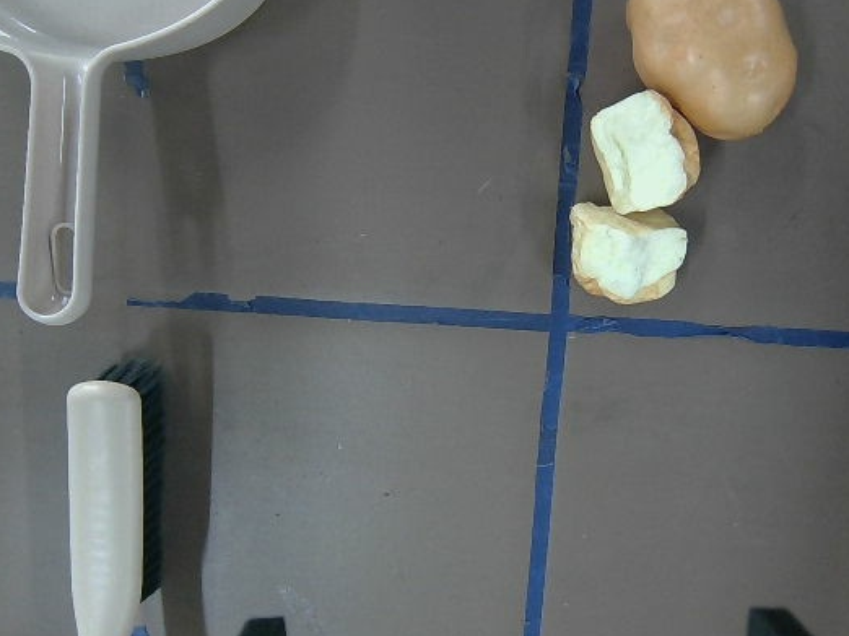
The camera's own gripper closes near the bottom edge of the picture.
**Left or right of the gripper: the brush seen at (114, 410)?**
Left, judging by the image.

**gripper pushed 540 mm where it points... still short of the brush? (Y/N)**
N

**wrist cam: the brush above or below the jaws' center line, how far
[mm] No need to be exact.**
Looks like 3 mm up.

